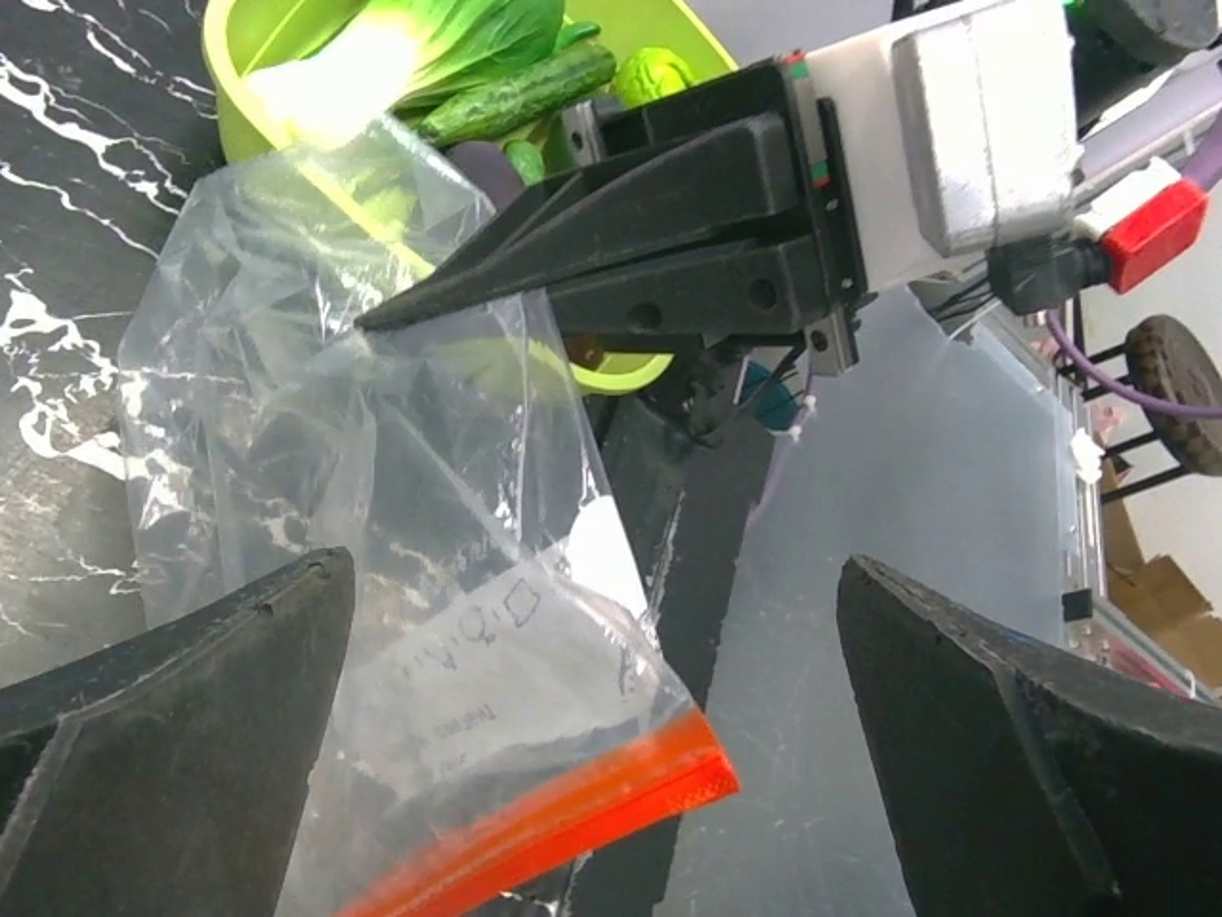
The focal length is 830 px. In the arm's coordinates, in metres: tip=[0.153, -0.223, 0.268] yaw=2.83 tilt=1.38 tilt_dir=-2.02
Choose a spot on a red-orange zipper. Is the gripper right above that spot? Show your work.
Red-orange zipper: pixel (632, 788)
Where the gripper would land: (234, 735)
Gap right in the image ≈ 0.020 m
Gap up in the image ≈ -0.037 m
Image right, in the arm's axes = (cos(yaw), sin(yaw)) = (cos(2.83), sin(2.83)) = (-0.952, 0.307)
Image up, in the arm's axes = (-sin(yaw), cos(yaw)) = (-0.307, -0.952)
Move = gap right × image right + gap up × image up = 0.020 × (-0.952, 0.307) + (-0.037) × (-0.307, -0.952) = (-0.008, 0.041) m
New position = tip + move = (0.153, -0.223) + (-0.008, 0.041) = (0.145, -0.182) m
Length of the move = √((-0.008)² + 0.041²) = 0.042 m
Lined up (within 0.02 m)? 0.042 ≥ 0.02, so no
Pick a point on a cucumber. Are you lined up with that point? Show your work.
Cucumber: pixel (480, 113)
Where the gripper would land: (234, 735)
Gap right in the image ≈ 0.056 m
Gap up in the image ≈ 0.344 m
Image right, in the arm's axes = (cos(yaw), sin(yaw)) = (cos(2.83), sin(2.83)) = (-0.952, 0.307)
Image up, in the arm's axes = (-sin(yaw), cos(yaw)) = (-0.307, -0.952)
Move = gap right × image right + gap up × image up = 0.056 × (-0.952, 0.307) + 0.344 × (-0.307, -0.952) = (-0.159, -0.310) m
New position = tip + move = (0.153, -0.223) + (-0.159, -0.310) = (-0.006, -0.533) m
Length of the move = √((-0.159)² + (-0.310)²) = 0.348 m
Lined up (within 0.02 m)? 0.348 ≥ 0.02, so no
